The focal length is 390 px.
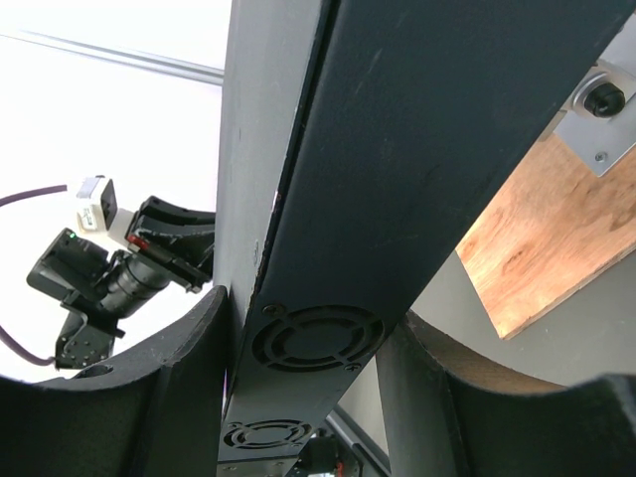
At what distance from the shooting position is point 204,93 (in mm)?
924

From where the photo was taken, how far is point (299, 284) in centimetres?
8.7

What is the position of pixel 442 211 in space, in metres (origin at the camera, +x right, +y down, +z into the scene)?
(0.024, -0.006, 0.076)

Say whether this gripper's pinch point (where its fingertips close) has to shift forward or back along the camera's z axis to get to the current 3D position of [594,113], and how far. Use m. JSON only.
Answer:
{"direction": "forward", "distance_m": 0.138}

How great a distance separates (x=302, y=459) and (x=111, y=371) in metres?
0.723

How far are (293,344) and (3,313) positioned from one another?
0.951m

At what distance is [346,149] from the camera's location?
6.2 centimetres

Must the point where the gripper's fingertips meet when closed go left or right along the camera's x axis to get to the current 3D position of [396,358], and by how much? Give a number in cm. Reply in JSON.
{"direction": "right", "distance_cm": 2.6}

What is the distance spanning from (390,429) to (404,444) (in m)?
0.018

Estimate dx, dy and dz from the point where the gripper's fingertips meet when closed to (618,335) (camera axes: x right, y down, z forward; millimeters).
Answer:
(242, 54, 155)

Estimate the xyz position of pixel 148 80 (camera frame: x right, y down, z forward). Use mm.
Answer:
(-386, -366, 880)

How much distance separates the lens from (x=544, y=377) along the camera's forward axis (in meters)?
0.362

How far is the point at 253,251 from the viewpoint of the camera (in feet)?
0.296

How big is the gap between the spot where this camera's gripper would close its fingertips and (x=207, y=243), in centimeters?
29.5

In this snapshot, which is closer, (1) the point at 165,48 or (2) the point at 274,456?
(2) the point at 274,456

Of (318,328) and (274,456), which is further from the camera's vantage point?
(274,456)

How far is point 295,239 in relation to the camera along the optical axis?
3.00 inches

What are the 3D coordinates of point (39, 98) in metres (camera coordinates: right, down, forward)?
(-0.591, -0.303, 0.815)

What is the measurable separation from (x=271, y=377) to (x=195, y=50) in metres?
0.902

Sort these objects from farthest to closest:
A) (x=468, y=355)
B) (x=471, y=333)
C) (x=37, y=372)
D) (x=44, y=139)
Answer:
(x=44, y=139) → (x=37, y=372) → (x=471, y=333) → (x=468, y=355)

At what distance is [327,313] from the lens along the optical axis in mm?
98

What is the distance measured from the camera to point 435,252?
0.086 metres

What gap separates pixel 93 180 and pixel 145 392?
37.4cm

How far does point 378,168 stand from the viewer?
66 mm

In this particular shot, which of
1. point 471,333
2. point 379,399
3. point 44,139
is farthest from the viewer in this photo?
point 44,139

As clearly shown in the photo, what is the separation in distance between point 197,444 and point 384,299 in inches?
2.25

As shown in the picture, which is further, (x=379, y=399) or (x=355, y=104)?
(x=379, y=399)
